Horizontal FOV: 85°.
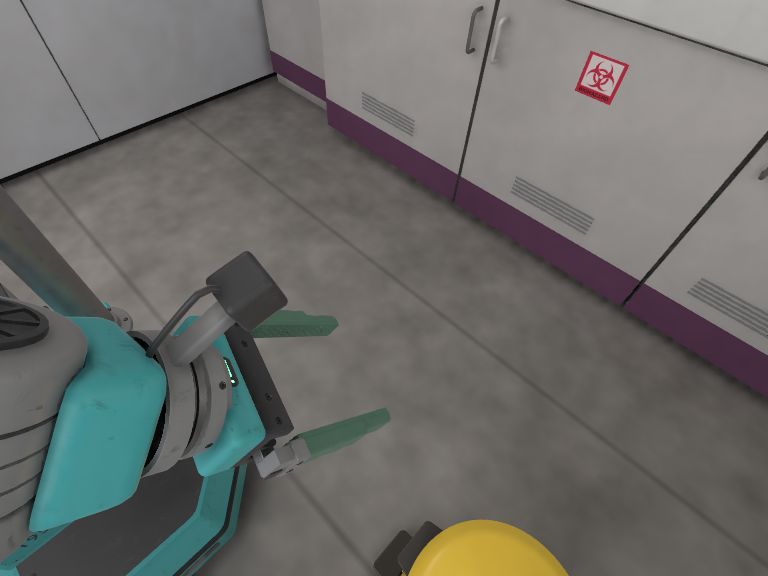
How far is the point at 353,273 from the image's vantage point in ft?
4.423

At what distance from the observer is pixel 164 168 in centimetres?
163.4

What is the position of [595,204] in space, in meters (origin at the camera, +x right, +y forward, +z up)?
(0.580, 1.143, 0.229)

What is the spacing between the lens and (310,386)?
1.108 metres

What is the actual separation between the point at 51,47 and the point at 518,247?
1725 mm

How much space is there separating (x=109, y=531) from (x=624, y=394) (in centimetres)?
121.6

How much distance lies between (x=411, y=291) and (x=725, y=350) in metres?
0.863

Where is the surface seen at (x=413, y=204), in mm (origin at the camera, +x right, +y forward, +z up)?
(110, 1561, 313)

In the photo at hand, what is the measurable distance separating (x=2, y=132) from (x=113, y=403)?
1863mm

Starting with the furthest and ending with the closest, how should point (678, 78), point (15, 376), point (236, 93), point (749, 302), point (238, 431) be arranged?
point (236, 93) > point (749, 302) > point (678, 78) > point (238, 431) > point (15, 376)

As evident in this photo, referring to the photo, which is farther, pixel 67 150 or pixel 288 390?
pixel 67 150

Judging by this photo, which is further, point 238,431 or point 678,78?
point 678,78

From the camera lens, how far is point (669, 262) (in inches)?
42.84

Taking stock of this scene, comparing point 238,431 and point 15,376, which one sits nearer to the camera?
point 15,376

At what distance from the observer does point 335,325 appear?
0.363 m

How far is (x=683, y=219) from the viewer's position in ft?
3.295

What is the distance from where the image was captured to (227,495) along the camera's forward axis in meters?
0.828

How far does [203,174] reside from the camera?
1.621 meters

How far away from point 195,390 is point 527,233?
4.316 ft

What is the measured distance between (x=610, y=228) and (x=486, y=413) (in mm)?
612

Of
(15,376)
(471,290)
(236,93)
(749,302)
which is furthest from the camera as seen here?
(236,93)

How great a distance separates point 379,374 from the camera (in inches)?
44.74

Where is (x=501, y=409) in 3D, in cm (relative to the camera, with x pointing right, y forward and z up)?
(30.7, 108.9, -31.7)
